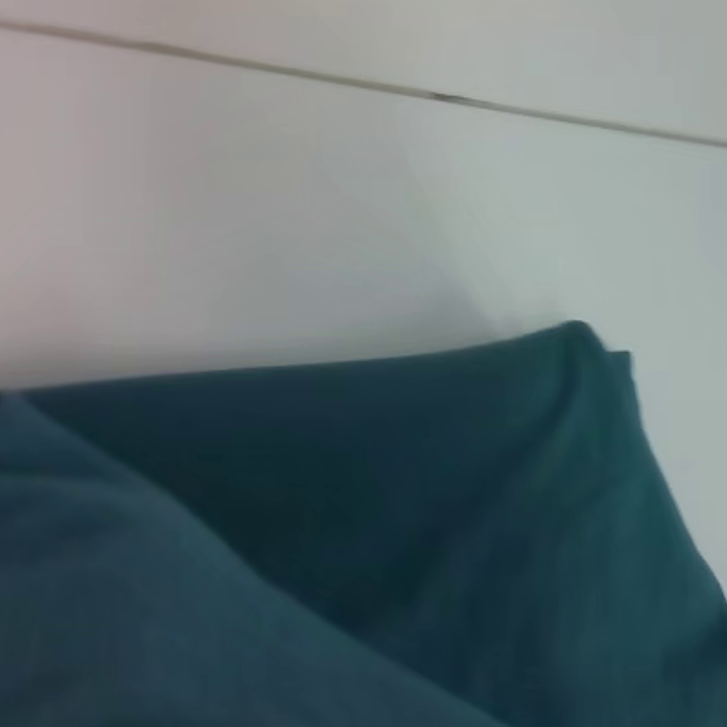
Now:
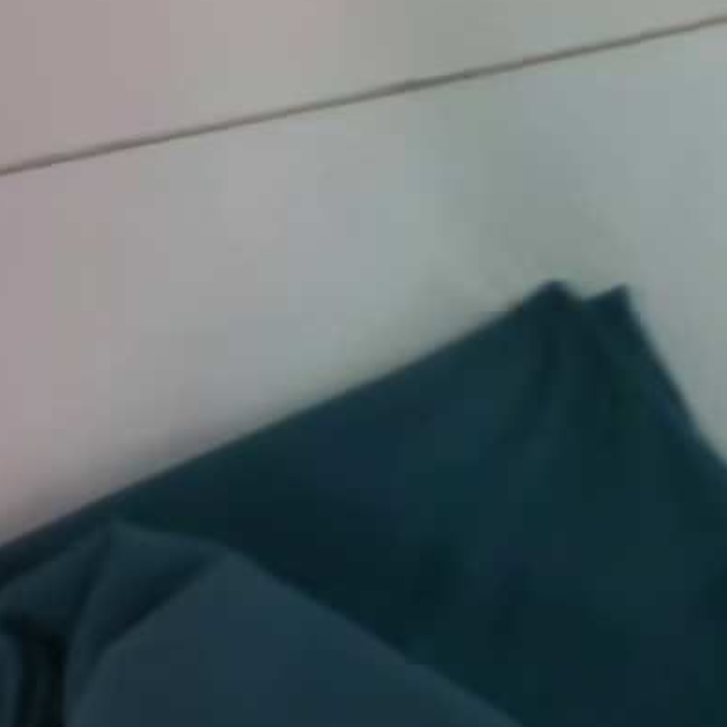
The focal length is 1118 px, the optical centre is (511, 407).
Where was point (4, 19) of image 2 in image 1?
out of view
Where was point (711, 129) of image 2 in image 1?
[701, 234]
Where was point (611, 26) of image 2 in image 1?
[634, 113]
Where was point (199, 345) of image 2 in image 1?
[208, 273]
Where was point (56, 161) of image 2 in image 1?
[103, 42]
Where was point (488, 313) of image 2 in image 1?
[487, 334]
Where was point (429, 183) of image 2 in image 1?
[455, 193]
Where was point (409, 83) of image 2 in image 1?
[453, 96]
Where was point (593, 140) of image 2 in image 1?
[603, 207]
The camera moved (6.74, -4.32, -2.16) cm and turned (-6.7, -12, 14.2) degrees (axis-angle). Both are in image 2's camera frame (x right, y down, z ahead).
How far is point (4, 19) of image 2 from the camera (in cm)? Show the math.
Match in image 1: out of view, so can't triangulate
Depth by eye ≈ 37.0 cm
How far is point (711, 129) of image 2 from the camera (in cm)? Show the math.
Match in image 1: (701, 234)
Lens distortion: small
Without the rotation = (701, 234) rotated by (6.7, 12, -14.2) degrees = (891, 8)
Disparity in x = 891 - 711 = 180 px
Pixels from centre = 891 - 511 = 380 px
Depth = (focal length · move right - pixels from centre · move ahead) / disparity = (1118 · 6.74 - 380 · (-2.16)) / 180 = (7535.32 - (-820.8)) / 180 = 8356.12 / 180 = 46.4 cm
